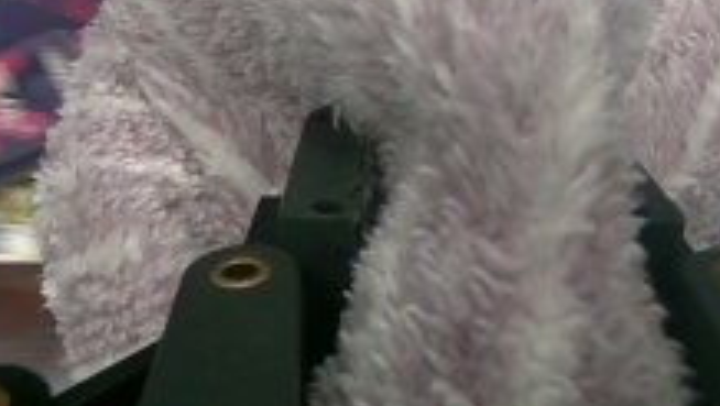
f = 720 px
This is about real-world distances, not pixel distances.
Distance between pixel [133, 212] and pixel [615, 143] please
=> They're about 2.6 inches apart.
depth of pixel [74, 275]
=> 4.0 inches.
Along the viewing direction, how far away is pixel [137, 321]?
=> Around 3.8 inches.
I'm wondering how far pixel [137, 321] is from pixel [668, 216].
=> Around 2.7 inches.
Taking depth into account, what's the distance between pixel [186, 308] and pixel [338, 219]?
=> Roughly 0.8 inches in a straight line.
